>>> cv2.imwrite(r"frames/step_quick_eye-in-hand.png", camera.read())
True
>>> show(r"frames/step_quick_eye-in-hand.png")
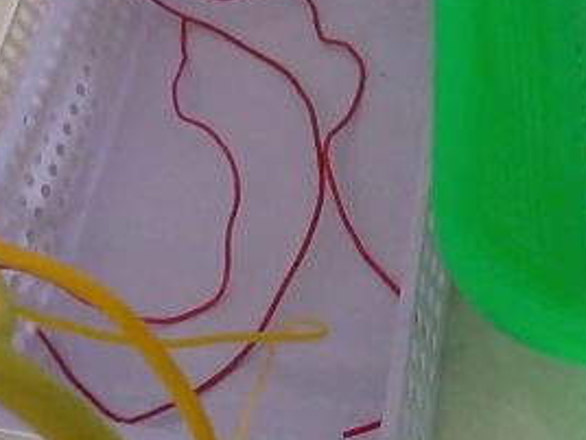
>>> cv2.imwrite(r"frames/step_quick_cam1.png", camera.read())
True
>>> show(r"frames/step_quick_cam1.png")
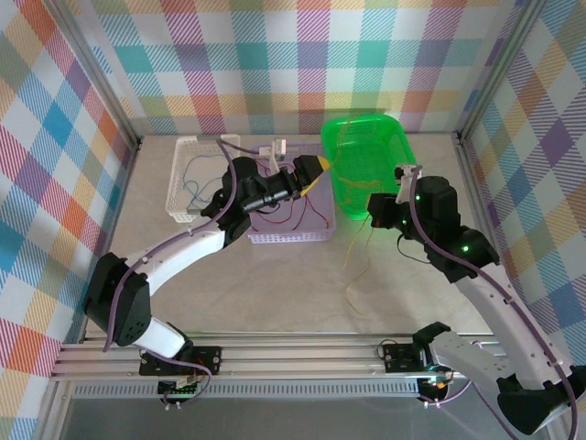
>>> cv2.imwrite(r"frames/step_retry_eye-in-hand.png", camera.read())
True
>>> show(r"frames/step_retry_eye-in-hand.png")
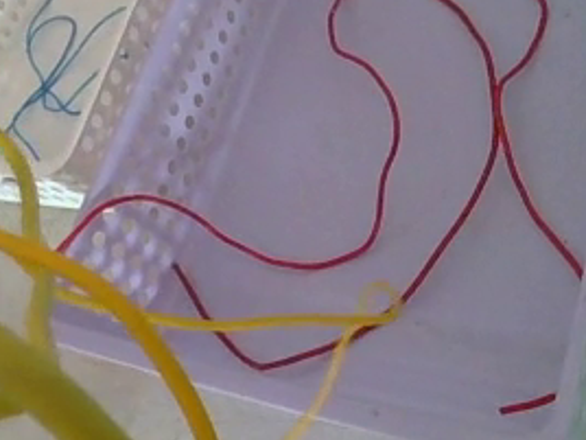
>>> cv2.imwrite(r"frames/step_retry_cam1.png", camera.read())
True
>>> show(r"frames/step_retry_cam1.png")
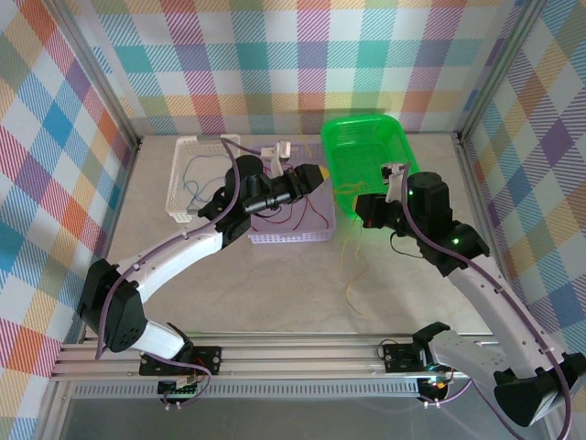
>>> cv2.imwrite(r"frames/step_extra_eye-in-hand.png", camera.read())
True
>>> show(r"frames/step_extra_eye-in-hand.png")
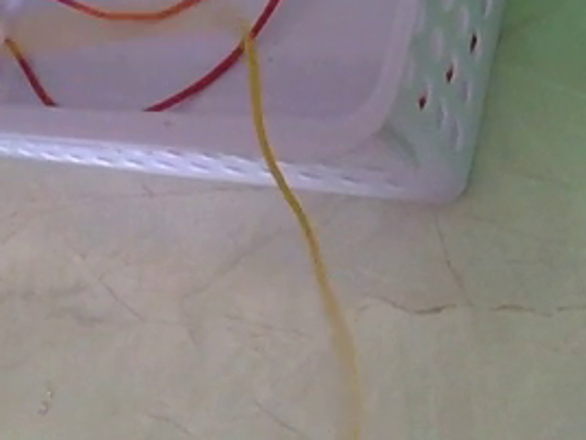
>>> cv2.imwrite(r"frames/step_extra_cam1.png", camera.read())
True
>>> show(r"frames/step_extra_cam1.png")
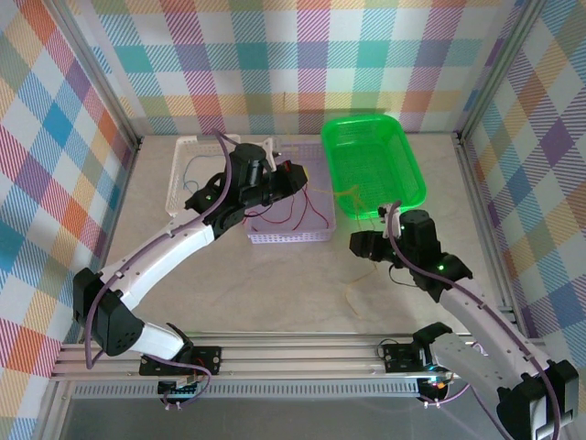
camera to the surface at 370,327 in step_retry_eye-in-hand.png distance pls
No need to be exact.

42 centimetres

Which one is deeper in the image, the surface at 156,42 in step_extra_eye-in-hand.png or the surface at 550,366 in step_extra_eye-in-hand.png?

the surface at 156,42 in step_extra_eye-in-hand.png

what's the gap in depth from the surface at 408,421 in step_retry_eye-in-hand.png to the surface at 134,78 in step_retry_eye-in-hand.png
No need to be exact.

18 centimetres

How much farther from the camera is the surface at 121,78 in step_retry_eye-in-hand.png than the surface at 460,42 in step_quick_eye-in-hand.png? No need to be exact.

12 centimetres

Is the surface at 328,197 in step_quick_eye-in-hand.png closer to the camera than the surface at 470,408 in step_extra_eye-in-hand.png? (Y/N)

N

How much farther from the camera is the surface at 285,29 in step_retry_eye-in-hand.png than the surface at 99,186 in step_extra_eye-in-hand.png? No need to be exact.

19 centimetres

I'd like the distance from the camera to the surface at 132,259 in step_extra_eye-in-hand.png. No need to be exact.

33 centimetres

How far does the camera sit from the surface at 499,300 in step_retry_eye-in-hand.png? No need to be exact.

40 centimetres

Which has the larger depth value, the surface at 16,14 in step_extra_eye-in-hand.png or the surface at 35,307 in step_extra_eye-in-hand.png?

the surface at 16,14 in step_extra_eye-in-hand.png

